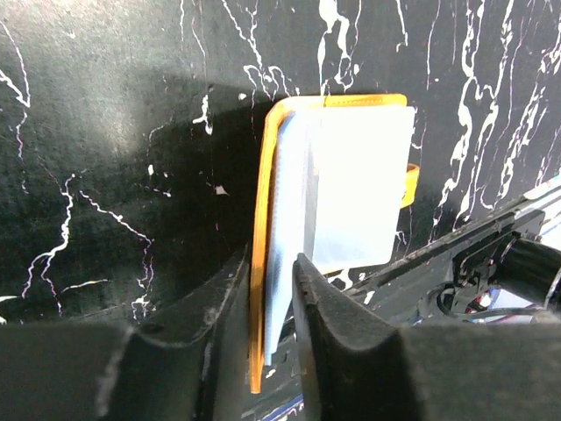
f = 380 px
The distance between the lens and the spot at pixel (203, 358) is 6.6 centimeters.
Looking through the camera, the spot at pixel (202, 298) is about 9.5 centimeters away.
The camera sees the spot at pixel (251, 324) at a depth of 13.5 centimeters.
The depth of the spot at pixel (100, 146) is 13.6 centimeters.
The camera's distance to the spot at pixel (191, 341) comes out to 6.1 centimeters.
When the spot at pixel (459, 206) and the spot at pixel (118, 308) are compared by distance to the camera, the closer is the spot at pixel (118, 308).
